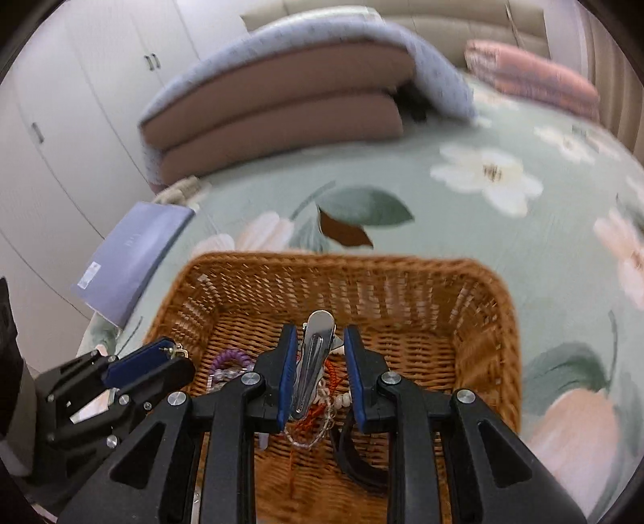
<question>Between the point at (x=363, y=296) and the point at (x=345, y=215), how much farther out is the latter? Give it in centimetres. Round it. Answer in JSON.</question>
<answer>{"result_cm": 12}</answer>
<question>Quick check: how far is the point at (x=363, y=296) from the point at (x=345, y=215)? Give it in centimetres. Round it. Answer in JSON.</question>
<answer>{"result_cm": 15}</answer>
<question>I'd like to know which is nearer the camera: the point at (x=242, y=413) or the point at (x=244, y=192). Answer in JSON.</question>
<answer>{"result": "point at (x=242, y=413)"}</answer>
